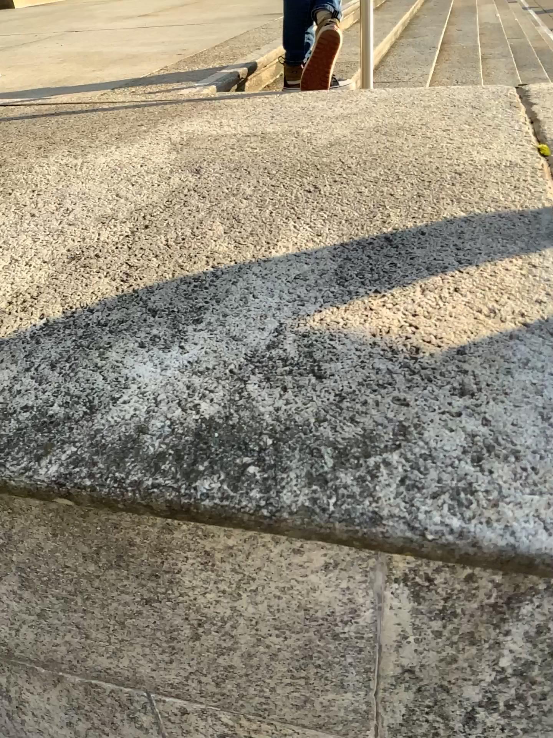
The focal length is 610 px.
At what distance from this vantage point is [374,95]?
4.92 ft

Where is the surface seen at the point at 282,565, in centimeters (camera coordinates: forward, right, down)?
(63, 1, 21)

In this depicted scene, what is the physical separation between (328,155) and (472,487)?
0.74 meters

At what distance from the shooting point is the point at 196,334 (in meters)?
0.61

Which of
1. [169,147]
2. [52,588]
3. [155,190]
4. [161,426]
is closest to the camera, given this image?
[161,426]

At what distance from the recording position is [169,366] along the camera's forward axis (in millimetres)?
566

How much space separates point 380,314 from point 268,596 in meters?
0.34

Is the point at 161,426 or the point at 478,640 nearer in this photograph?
the point at 161,426

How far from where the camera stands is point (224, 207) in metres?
0.86

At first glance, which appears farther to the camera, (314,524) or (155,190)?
(155,190)

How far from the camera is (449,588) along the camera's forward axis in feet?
1.96

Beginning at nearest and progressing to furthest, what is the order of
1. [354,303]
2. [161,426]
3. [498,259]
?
[161,426] < [354,303] < [498,259]

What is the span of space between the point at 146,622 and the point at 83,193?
0.65 metres

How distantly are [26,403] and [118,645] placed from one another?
0.45m

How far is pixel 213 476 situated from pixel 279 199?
1.73 feet

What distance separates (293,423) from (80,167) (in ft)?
2.66

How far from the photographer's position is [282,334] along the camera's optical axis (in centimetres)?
59

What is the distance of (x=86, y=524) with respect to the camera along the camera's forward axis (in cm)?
69

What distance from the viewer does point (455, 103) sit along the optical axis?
1.33 metres

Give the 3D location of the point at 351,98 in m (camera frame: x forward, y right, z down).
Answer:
(1.49, 0.19, -0.64)

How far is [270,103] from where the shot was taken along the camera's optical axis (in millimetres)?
1497

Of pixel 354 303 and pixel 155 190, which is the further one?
pixel 155 190

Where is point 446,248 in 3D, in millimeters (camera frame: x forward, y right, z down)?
(706, 198, -131)
